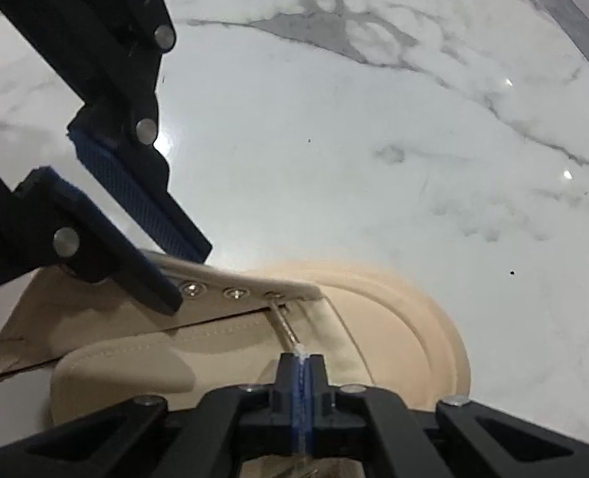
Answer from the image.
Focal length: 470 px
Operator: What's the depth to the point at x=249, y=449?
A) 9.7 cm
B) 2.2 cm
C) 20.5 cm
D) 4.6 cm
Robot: A
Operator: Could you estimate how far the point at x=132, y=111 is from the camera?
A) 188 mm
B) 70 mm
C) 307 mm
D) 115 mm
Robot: D
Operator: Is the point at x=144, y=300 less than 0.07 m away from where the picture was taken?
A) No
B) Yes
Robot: A
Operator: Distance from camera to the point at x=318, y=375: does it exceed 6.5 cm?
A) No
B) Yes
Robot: B
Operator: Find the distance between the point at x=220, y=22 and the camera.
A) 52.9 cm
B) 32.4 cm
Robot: B
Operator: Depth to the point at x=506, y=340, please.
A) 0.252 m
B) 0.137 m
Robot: A
